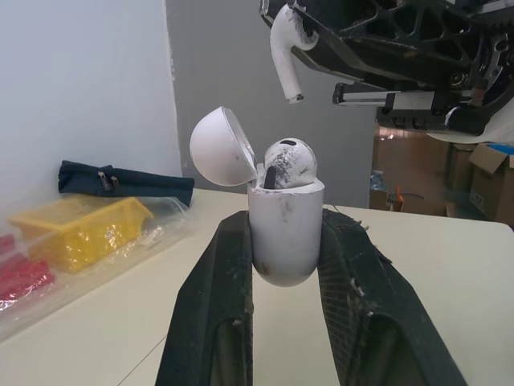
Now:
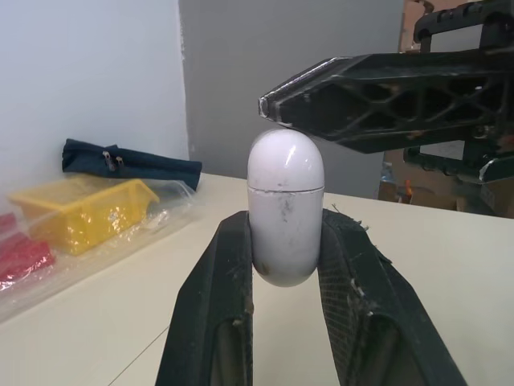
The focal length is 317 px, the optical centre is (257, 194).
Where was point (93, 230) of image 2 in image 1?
[91, 248]
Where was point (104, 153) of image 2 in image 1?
[100, 174]
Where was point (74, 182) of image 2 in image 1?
[71, 202]
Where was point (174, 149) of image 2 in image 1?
[167, 166]
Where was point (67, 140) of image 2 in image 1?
[63, 162]
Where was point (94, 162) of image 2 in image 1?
[90, 183]
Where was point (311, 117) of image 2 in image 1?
moved
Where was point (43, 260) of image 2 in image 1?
[44, 278]
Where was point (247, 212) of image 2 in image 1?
on the gripper
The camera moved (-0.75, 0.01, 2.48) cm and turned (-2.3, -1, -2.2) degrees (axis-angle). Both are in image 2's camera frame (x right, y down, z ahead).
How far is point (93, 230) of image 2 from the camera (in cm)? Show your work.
Match in image 1: (91, 248)
Lens distortion: small
Without the rotation = (91, 248) rotated by (2.3, 1, 2.2) degrees = (97, 228)
Shift in x = 97 - 93 = 4 px, too small to triangulate
Depth ≈ 43.4 cm
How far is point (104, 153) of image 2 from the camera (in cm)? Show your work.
Match in image 1: (100, 174)
Lens distortion: small
Without the rotation = (100, 174) rotated by (2.3, 1, 2.2) degrees = (107, 156)
Shift in x = 107 - 104 = 3 px, too small to triangulate
Depth ≈ 53.4 cm
